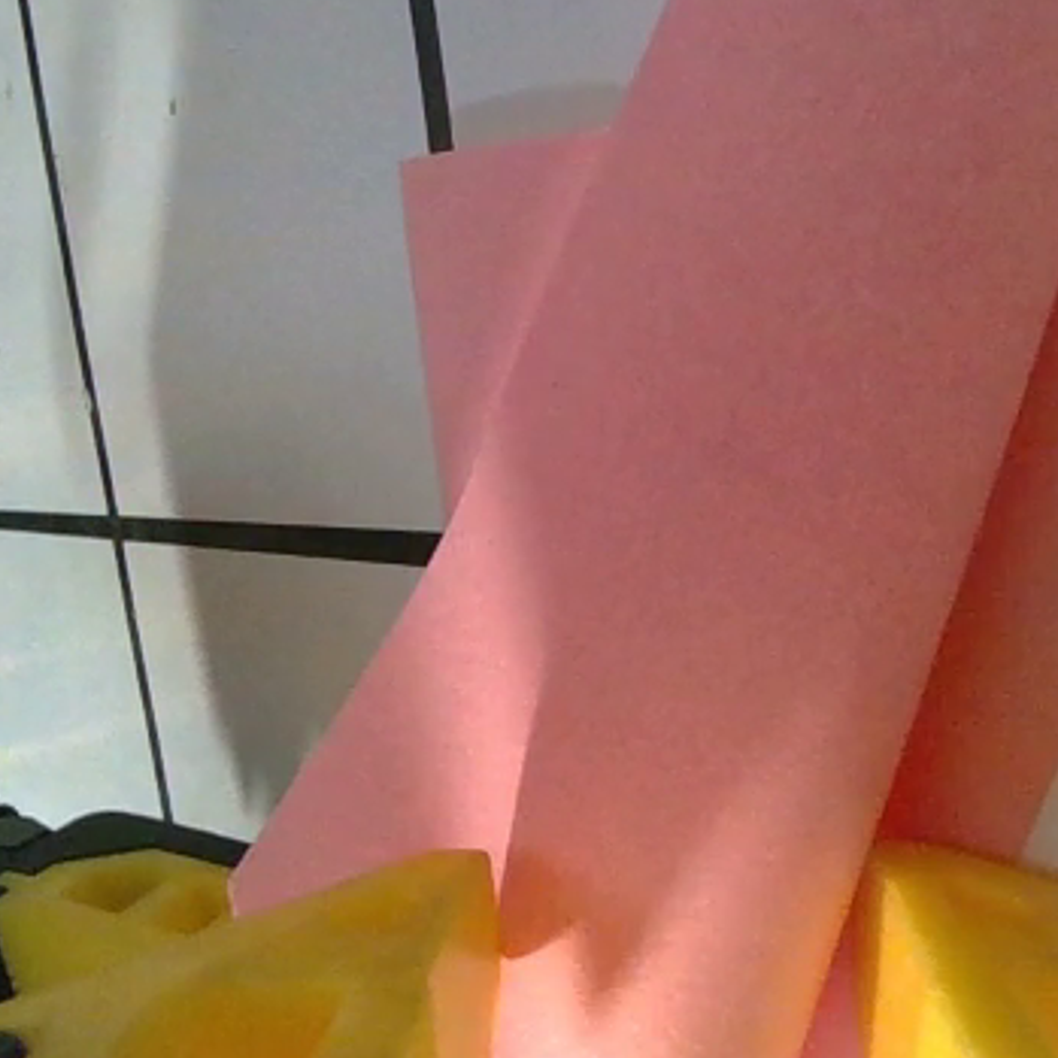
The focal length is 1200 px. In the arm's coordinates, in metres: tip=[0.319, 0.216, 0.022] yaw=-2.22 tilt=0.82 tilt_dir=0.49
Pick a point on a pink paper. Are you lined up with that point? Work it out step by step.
Pink paper: at (689, 583)
Spot straight below the gripper: (671, 909)
Error right in the image ≈ 0.007 m
Error up in the image ≈ 0.028 m
Image right, in the arm's axes = (cos(yaw), sin(yaw)) = (cos(-2.22), sin(-2.22)) = (-0.605, -0.797)
Image up, in the arm's axes = (-sin(yaw), cos(yaw)) = (0.797, -0.605)
Move = error right × image right + error up × image up = 0.007 × (-0.605, -0.797) + 0.028 × (0.797, -0.605) = (0.018, -0.023) m
Goal = tip + move = (0.319, 0.216) + (0.018, -0.023) = (0.337, 0.193) m
Distance to move = √(0.018² + (-0.023)²) = 0.029 m
Lined up (within 0.02 m)? 0.029 ≥ 0.02, so no
